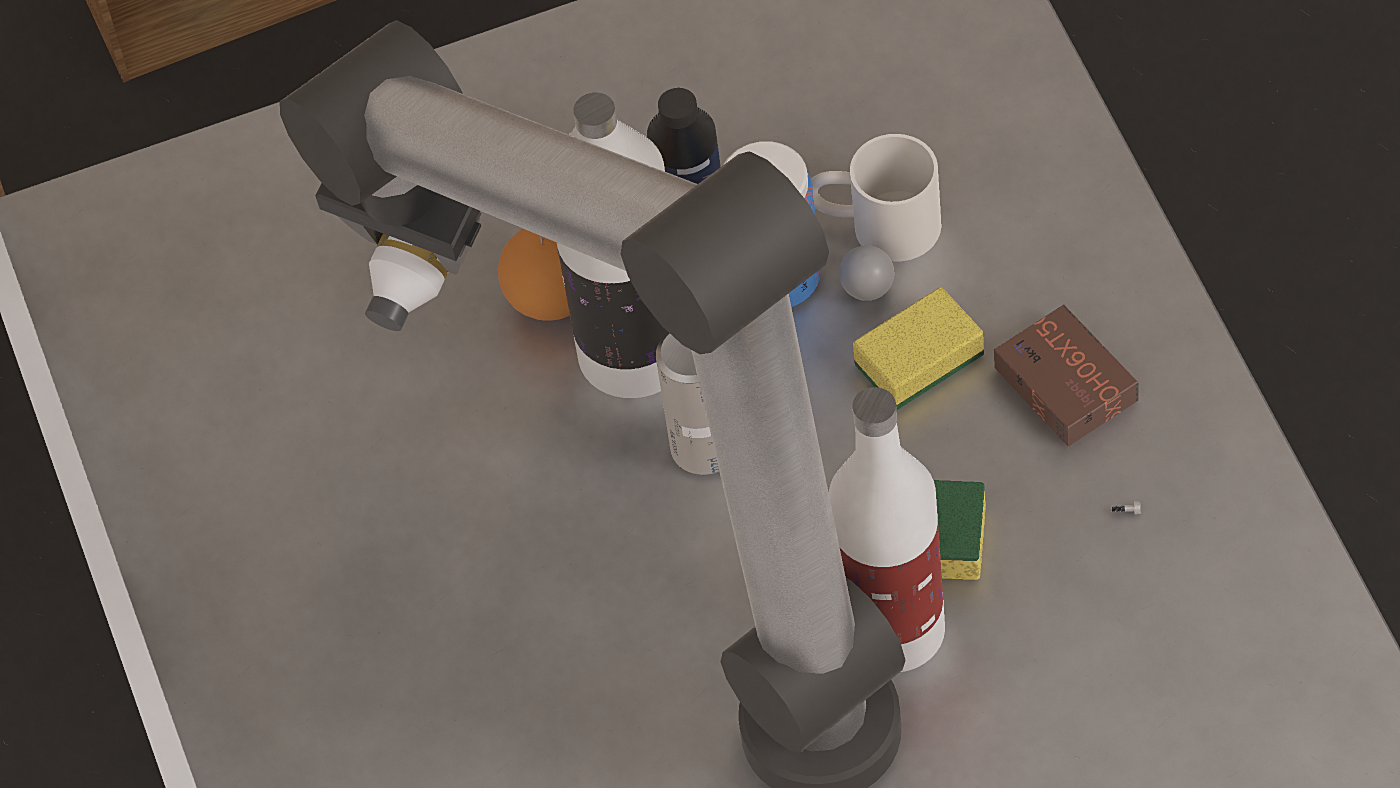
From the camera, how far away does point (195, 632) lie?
3.392 metres

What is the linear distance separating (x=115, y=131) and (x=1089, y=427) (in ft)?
4.520

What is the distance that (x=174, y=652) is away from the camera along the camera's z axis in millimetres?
3384

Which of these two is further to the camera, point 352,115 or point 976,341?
point 976,341

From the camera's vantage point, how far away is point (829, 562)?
3087 mm

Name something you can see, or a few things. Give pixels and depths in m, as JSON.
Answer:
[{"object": "box", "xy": [1066, 375], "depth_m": 3.425}, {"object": "bottle", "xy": [891, 528], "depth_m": 3.165}]

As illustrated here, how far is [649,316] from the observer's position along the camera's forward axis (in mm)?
3395

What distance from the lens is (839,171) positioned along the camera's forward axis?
349.9 cm

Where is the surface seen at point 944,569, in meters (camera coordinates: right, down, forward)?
(0.182, 0.130, 3.353)

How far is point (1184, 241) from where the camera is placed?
4.272 meters

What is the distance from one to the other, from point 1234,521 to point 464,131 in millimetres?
720

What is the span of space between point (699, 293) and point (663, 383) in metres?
0.552

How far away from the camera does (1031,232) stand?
3.533 metres

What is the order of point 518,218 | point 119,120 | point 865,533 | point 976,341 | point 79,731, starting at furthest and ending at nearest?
point 119,120
point 79,731
point 976,341
point 865,533
point 518,218

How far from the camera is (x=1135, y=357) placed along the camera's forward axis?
3.461 meters

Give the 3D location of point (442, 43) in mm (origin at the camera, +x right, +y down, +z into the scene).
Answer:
(-255, -348, 4476)

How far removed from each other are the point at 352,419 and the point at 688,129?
1.125ft

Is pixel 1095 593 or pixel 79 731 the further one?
pixel 79 731
